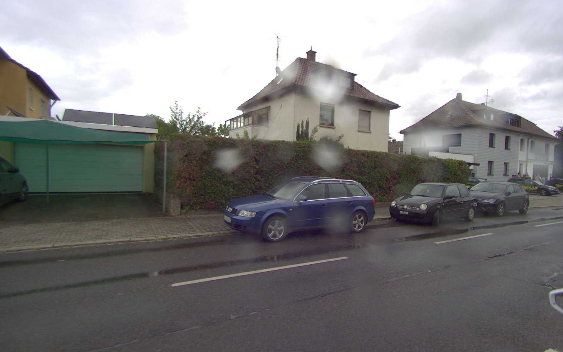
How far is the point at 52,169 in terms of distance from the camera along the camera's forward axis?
11811 mm

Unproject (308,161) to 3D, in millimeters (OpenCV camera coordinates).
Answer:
(965, -641, 11400)

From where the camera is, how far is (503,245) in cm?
676

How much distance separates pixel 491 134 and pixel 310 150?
29.3 meters

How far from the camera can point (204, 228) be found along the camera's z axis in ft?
25.6

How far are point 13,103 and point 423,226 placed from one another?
2116 centimetres

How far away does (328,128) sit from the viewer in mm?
19630

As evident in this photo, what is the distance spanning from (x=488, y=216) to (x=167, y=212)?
40.3ft

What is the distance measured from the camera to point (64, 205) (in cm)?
939

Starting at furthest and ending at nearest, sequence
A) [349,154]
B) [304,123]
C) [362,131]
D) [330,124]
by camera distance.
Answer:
[362,131]
[330,124]
[304,123]
[349,154]

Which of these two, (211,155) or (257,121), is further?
(257,121)

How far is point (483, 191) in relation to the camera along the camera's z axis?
497 inches

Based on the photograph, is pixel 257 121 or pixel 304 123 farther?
pixel 257 121

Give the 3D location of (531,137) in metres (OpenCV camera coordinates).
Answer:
(30.97, -4.89, 36.11)

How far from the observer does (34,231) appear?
6.59m

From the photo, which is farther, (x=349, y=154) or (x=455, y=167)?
(x=455, y=167)

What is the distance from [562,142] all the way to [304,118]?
95531 millimetres

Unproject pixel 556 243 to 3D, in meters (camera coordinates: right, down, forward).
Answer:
(6.66, 1.54, 7.03)

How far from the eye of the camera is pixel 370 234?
7.60 meters

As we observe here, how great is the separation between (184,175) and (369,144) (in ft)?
52.9

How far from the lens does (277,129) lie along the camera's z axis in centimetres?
1973

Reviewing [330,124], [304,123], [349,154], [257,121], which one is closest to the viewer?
[349,154]

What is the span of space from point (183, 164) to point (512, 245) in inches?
353
